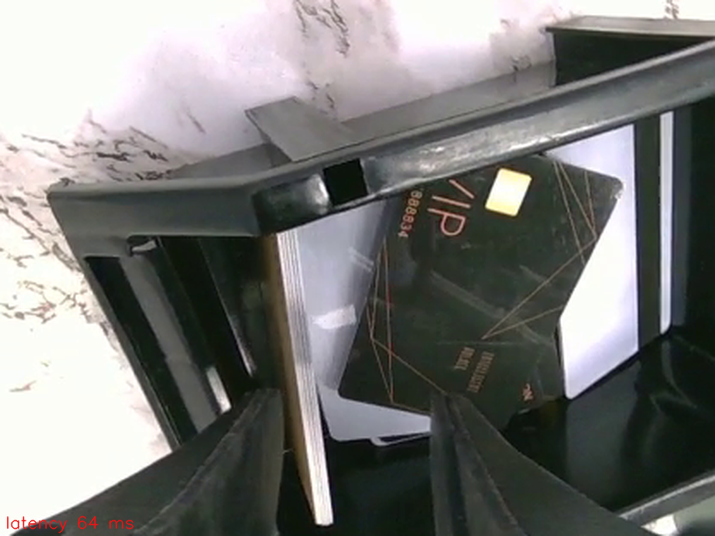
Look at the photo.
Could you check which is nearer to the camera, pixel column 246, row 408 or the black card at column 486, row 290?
Pixel column 246, row 408.
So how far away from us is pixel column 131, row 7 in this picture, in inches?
6.7 in.
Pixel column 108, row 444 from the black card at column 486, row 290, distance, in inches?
4.9 in.
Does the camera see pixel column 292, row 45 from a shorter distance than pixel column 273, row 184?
No.
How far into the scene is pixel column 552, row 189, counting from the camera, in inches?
6.6 in.
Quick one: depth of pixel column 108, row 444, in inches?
8.1 in.
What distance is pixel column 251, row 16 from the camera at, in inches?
7.0 in.
